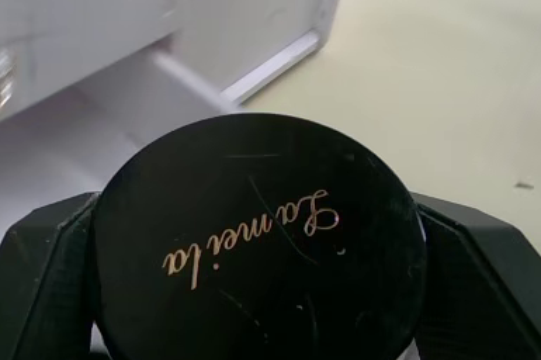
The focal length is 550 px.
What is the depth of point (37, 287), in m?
0.07
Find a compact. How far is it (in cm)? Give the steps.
Location: (257, 273)
Endpoints: (89, 286), (425, 286)
Apparent size = 425 - 89 = 336 px
Actual size ~ 4.6 cm
Depth = focal length * actual size / apparent size = 550 * 4.6 / 336 = 7.5 cm
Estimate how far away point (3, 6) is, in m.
0.11
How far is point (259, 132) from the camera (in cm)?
9.1
